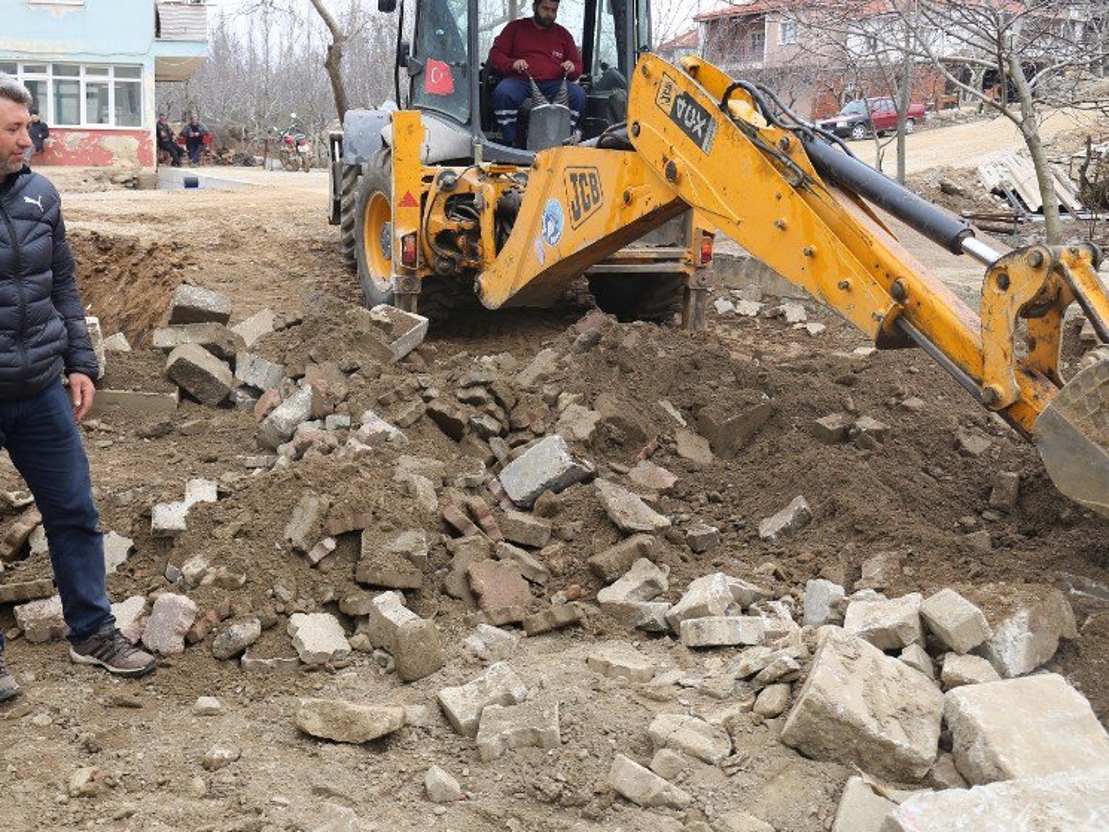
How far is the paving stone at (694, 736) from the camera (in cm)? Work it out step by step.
Opposite edges: (648, 724), (732, 749)
Physical size ~ 24.3 cm
Size in pixels = sqrt((732 - 648)**2 + (749 - 724)**2) = 88 px
Focal length ~ 1270 px
Distance = focal length * physical size / size in pixels = 1270 * 24.3 / 88 = 350.7 cm
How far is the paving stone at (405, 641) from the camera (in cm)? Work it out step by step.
Opposite edges: (375, 597), (434, 672)
Physical size ~ 30.9 cm
Size in pixels = sqrt((434 - 375)**2 + (672 - 597)**2) = 95 px
Distance = focal length * physical size / size in pixels = 1270 * 30.9 / 95 = 413.1 cm
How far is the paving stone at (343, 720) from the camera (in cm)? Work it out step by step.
Opposite edges: (294, 715), (402, 727)
Physical size ~ 31.4 cm
Size in pixels = sqrt((402 - 294)**2 + (727 - 715)**2) = 109 px
Distance = focal length * physical size / size in pixels = 1270 * 31.4 / 109 = 365.9 cm
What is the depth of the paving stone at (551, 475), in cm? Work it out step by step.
Opposite edges: (511, 501), (590, 464)
Physical size ~ 35.6 cm
Size in pixels = sqrt((590 - 511)**2 + (501 - 464)**2) = 87 px
Distance = focal length * physical size / size in pixels = 1270 * 35.6 / 87 = 519.7 cm
